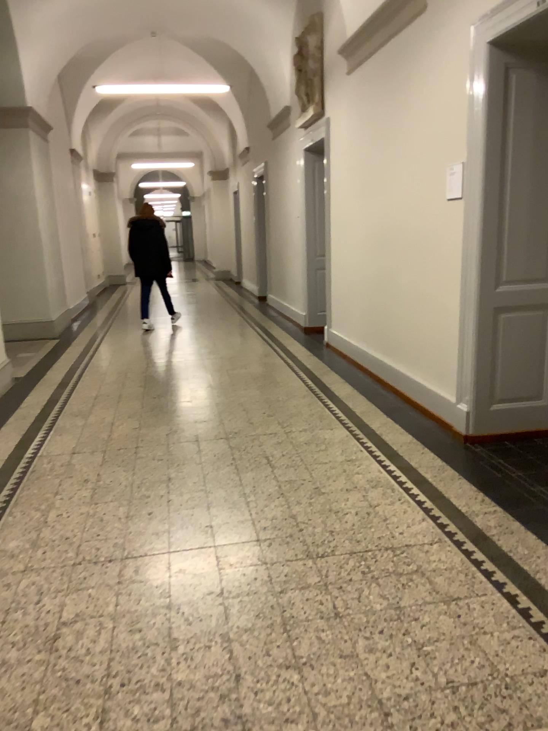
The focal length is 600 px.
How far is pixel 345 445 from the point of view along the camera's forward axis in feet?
12.7

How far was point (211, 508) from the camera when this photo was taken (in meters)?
3.06

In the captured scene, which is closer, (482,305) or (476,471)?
(476,471)

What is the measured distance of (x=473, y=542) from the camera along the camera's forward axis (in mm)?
2625

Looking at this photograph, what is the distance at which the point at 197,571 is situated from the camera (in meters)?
2.50

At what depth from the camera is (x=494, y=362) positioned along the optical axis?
3752 millimetres

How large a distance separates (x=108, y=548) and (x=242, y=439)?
146 centimetres

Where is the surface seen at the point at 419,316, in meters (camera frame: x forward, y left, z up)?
(4.47, -1.09, 0.30)

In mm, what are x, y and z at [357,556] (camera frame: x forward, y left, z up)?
(2559, -356, -845)

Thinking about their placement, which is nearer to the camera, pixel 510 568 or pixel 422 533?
pixel 510 568

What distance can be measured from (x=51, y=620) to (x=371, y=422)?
8.65ft

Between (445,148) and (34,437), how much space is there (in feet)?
11.0

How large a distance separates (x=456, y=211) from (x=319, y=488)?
73.1 inches

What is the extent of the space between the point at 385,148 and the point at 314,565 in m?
3.49

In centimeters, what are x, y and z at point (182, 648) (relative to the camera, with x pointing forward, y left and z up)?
(203, 30, -98)

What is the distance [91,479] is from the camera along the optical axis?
3.47 meters

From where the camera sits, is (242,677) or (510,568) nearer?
(242,677)

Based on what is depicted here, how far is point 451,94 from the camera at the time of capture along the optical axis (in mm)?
3686

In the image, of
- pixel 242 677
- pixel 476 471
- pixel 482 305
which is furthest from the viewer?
pixel 482 305

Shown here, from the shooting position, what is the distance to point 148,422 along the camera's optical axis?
14.7 feet

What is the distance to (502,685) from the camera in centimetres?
181

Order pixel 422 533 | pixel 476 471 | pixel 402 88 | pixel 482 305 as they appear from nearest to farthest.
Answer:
pixel 422 533 → pixel 476 471 → pixel 482 305 → pixel 402 88

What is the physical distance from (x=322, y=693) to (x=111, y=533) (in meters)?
1.38
